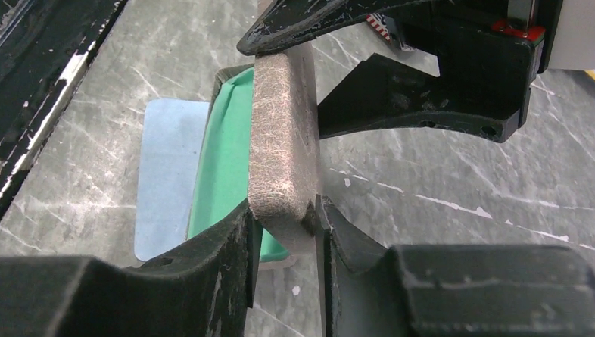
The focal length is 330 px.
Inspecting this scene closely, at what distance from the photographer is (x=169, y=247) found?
0.260 metres

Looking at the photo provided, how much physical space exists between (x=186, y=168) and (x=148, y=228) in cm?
5.7

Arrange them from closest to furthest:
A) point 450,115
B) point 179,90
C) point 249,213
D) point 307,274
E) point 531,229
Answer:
point 249,213 < point 450,115 < point 307,274 < point 179,90 < point 531,229

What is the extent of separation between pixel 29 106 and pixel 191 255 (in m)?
0.274

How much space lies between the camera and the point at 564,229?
0.389 meters

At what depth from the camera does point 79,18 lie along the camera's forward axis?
301mm

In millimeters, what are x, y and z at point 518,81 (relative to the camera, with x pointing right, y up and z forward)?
(102, 40, 149)

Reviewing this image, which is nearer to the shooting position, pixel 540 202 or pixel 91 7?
pixel 91 7

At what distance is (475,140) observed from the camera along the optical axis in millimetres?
395

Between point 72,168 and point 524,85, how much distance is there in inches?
12.01

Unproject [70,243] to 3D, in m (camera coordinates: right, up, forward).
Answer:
(-0.166, -0.055, 0.242)

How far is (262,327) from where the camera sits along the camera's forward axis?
26.0cm

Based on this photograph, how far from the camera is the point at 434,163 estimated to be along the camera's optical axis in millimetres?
365

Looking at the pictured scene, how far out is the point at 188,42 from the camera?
0.326 metres

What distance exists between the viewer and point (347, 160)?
0.334 meters

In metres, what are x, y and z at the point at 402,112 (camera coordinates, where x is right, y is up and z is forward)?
(0.060, 0.032, 0.186)

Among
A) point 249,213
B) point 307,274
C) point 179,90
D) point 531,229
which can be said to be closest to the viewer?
point 249,213

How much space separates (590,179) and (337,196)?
37.6 centimetres

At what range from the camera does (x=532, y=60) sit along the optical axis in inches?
5.36

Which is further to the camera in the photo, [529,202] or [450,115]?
[529,202]

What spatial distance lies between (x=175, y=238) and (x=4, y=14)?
24.0 cm

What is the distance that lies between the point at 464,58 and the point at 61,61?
0.315m
